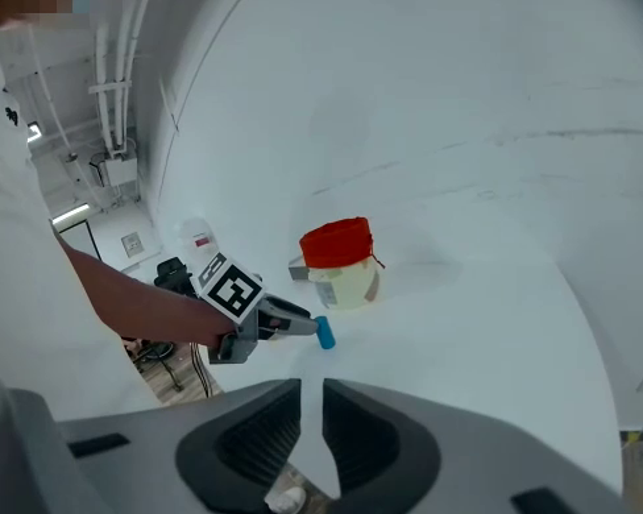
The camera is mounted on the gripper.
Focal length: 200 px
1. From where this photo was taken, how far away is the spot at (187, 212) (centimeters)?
Around 178.8 centimeters.
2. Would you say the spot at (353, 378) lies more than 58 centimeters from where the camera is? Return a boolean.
False
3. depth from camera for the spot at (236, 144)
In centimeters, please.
Around 93.3 centimeters.
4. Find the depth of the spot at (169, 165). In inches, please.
Around 68.2 inches.
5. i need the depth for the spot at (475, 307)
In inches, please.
Around 12.4 inches.
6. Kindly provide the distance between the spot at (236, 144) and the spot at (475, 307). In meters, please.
Around 1.166 meters.
